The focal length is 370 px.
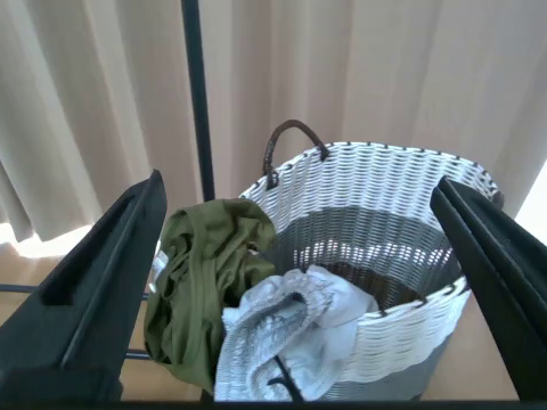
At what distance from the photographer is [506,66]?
0.755 m

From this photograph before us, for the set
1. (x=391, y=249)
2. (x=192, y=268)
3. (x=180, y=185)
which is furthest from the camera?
(x=180, y=185)

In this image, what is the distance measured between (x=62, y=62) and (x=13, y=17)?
0.338 feet

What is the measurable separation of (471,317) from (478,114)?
18.43 inches

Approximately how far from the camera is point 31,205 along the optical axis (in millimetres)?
940

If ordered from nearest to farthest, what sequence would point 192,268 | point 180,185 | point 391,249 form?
point 192,268 → point 391,249 → point 180,185

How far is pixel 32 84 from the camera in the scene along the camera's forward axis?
2.507 feet

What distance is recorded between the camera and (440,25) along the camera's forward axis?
771 millimetres

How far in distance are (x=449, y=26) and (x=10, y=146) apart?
100.5 cm

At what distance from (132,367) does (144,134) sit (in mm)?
508

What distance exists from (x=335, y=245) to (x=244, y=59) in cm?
43.0

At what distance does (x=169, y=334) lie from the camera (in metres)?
0.421

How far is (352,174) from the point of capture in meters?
0.662

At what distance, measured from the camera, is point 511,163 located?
2.820 ft

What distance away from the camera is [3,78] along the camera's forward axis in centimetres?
74.6

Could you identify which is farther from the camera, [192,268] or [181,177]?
[181,177]

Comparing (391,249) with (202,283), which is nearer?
(202,283)

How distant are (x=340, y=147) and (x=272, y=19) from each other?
1.011ft

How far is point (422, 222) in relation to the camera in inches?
26.77

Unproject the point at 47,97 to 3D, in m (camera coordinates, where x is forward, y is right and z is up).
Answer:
(0.778, -0.480, 0.229)

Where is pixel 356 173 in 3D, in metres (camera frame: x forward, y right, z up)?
(0.663, 0.149, 0.056)

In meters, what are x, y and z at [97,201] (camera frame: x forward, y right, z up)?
(0.957, -0.457, 0.010)
